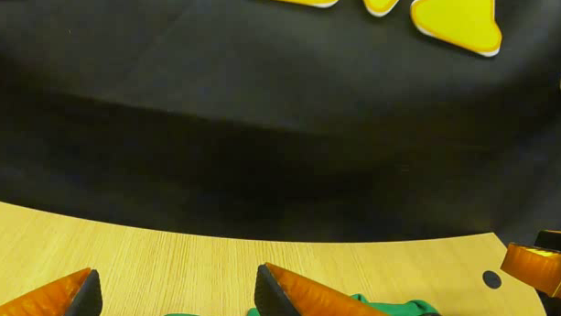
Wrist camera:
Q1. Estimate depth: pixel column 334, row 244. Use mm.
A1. Somewhere near 444 millimeters.

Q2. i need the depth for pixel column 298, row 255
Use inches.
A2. About 15.2 inches.

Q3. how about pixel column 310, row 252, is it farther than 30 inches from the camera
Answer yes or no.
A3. no

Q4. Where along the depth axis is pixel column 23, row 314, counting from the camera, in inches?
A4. That's 2.5 inches.

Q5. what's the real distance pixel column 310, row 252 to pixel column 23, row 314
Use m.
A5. About 0.372 meters.

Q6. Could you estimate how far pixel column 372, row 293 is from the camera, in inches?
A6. 14.1 inches, roughly.

